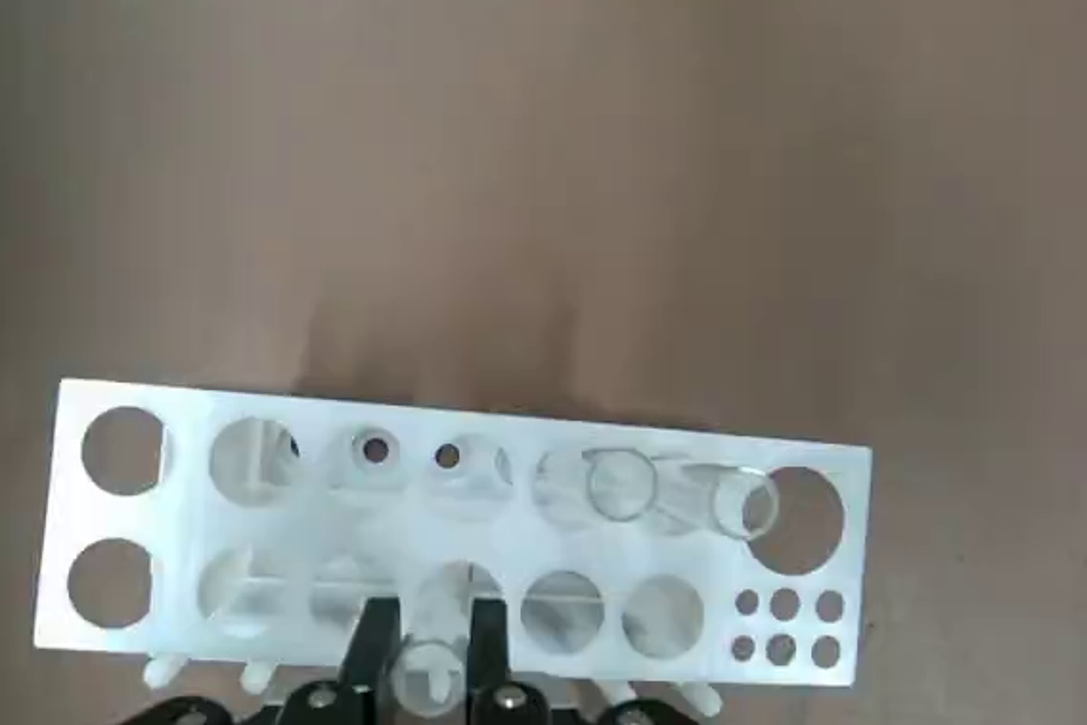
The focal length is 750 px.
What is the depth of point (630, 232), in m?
0.298
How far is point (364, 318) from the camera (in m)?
0.287
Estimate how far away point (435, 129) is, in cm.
29.2
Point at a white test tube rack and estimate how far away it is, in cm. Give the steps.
Location: (523, 592)
Opposite edges: (45, 527), (860, 591)
Size in pixels = sqrt((860 - 45)^2 + (591 - 527)^2) = 818 px
Physical size ≈ 22.1 cm
Distance from the camera = focal length * physical size / size in pixels = 750 * 22.1 / 818 = 20.3 cm
